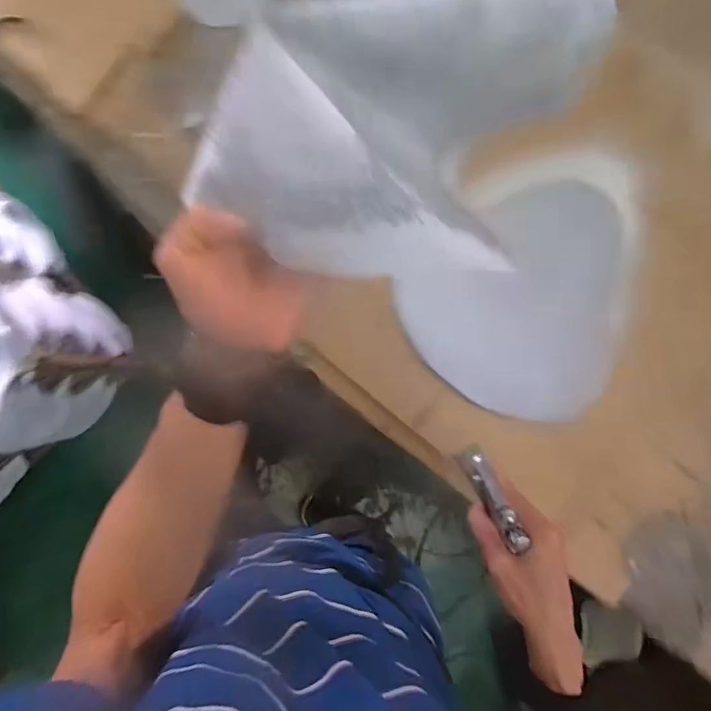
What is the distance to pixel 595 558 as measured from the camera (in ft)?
2.40

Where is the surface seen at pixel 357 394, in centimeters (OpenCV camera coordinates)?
(0.4, 6.0, 73.1)

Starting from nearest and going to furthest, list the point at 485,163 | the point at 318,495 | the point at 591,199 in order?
the point at 591,199 < the point at 485,163 < the point at 318,495

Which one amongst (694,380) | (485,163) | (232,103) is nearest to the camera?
(232,103)

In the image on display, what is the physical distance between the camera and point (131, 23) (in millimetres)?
662

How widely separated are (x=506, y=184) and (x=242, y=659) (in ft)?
2.16

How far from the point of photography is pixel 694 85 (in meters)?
0.76

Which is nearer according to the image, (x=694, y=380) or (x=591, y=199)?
(x=591, y=199)

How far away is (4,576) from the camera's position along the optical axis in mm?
1447

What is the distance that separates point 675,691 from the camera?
3.351ft

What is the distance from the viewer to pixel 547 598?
417 mm

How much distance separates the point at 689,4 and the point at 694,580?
894 mm

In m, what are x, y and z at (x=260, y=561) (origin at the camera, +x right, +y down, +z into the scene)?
(-0.095, 0.206, 0.478)

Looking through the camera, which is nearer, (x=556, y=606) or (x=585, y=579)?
(x=556, y=606)

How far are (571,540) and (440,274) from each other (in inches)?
17.85

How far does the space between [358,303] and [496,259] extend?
0.802ft

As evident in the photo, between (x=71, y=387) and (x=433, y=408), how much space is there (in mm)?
824

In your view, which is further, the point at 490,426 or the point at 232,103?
the point at 490,426

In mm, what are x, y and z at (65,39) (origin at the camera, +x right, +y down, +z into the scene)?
(-399, -434, 649)

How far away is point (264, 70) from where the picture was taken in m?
0.26

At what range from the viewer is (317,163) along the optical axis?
26.1 cm

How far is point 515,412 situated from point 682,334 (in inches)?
12.61

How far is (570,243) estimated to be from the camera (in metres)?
0.66
